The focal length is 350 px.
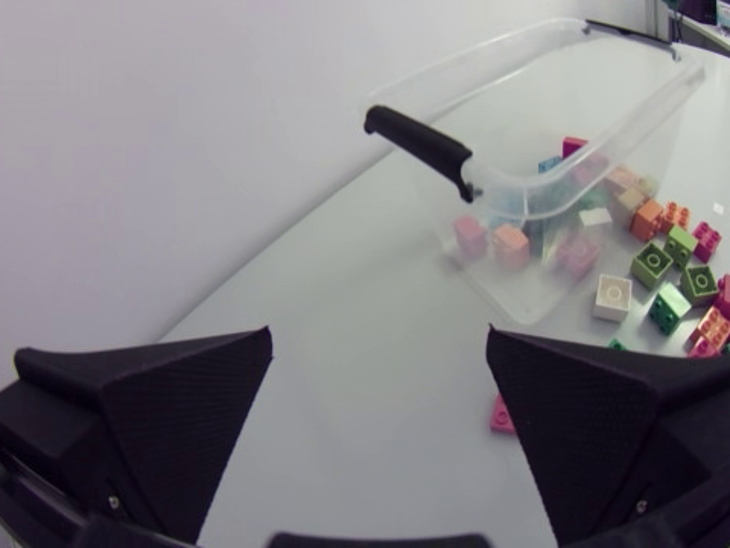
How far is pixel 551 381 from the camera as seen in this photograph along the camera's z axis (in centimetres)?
6.9

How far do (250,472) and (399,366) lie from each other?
0.590 ft

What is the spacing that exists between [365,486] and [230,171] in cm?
38.5

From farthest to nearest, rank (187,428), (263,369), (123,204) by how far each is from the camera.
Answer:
(123,204)
(263,369)
(187,428)

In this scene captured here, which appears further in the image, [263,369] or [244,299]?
[244,299]

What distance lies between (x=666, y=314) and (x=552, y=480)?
0.243 m

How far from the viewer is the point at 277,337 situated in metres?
0.373

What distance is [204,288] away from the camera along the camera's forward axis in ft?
1.526

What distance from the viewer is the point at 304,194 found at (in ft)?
1.600

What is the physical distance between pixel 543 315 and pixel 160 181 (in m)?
0.441

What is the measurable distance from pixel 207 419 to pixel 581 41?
436mm

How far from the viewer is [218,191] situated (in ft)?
1.345

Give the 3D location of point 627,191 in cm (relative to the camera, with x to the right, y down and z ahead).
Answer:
(20.5, -6.1, 20.7)

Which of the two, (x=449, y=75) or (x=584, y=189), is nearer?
(x=584, y=189)

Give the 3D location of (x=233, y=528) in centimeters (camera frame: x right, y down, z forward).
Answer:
(-12.6, 24.5, 24.5)

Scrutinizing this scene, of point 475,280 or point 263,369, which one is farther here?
point 475,280

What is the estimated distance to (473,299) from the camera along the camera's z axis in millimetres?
313

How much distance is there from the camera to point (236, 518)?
9.90 inches

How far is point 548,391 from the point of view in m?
0.069

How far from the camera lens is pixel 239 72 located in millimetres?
346

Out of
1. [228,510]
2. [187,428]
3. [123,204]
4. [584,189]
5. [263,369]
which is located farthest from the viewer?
[123,204]

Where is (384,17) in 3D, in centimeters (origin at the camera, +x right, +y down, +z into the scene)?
(2.4, -37.1, 40.0)

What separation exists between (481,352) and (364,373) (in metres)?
0.107
